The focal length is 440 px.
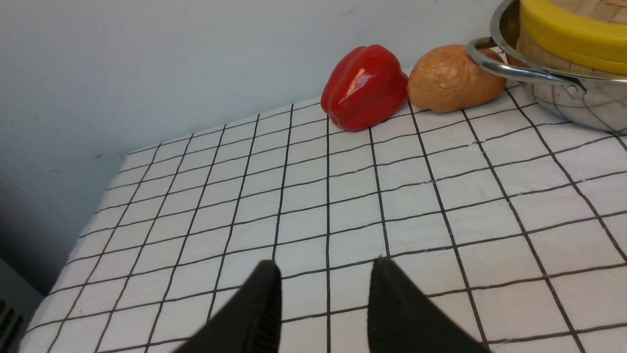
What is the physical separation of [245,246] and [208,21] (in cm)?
30.7

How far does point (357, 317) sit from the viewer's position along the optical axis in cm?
28.6

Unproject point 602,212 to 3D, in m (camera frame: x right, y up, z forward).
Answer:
(0.190, -0.020, 0.294)

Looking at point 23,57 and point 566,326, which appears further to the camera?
point 23,57

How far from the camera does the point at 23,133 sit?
0.644 meters

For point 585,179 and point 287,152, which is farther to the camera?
point 287,152

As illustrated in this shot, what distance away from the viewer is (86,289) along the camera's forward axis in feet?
1.295

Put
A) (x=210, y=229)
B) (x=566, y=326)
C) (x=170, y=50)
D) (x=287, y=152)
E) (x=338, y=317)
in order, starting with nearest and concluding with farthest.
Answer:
(x=566, y=326) < (x=338, y=317) < (x=210, y=229) < (x=287, y=152) < (x=170, y=50)

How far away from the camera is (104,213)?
50.2 cm

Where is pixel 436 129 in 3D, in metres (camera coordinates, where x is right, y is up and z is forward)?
(0.115, 0.051, 0.423)

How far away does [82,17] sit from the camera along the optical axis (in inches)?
21.35

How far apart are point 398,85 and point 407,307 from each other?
0.395 metres

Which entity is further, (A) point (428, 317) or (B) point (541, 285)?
(B) point (541, 285)

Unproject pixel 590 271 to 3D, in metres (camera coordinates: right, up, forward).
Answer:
(0.164, -0.053, 0.264)

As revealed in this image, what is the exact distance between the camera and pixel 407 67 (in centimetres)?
56.2

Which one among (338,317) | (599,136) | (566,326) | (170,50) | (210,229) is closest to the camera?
(566,326)

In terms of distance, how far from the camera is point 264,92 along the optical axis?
1.957 ft

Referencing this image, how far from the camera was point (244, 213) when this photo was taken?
41.9 cm

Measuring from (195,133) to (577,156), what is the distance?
0.448 metres

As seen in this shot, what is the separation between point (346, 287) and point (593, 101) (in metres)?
0.222

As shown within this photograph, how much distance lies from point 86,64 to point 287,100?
0.867 ft

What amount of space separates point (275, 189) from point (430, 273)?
7.44 inches

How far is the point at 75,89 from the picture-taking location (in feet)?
1.974
